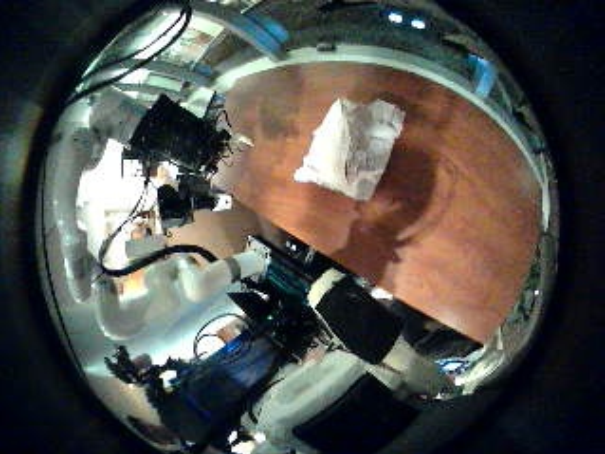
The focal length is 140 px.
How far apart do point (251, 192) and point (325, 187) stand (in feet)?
0.946

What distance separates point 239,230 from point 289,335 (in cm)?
152.5

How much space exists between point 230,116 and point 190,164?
60.8 cm

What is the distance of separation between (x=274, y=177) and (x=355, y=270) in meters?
0.375

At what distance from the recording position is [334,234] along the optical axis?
38.0cm

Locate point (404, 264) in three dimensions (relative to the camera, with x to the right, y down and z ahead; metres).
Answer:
(0.251, 0.093, 0.301)

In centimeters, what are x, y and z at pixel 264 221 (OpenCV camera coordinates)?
(-40.3, -6.0, 149.3)

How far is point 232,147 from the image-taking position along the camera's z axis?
0.236m

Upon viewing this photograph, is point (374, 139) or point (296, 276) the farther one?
point (296, 276)

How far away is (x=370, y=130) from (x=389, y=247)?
28.2 centimetres

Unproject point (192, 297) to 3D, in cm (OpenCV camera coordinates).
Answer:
(-32.5, 21.2, 33.0)

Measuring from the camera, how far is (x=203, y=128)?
162 millimetres

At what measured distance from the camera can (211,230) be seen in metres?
2.137

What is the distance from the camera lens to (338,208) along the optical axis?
366 mm

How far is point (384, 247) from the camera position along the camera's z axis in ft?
1.059

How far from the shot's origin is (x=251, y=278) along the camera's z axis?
24.35 inches

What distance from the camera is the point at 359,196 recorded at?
298 millimetres

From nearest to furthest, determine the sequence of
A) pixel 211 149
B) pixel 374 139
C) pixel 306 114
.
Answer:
pixel 211 149 < pixel 374 139 < pixel 306 114

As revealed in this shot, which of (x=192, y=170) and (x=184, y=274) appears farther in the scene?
(x=184, y=274)

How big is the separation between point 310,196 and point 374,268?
26.0 centimetres

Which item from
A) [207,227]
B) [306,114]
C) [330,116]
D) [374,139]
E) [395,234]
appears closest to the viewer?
[330,116]

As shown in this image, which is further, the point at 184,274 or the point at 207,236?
the point at 207,236

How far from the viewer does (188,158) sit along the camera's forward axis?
0.154 meters
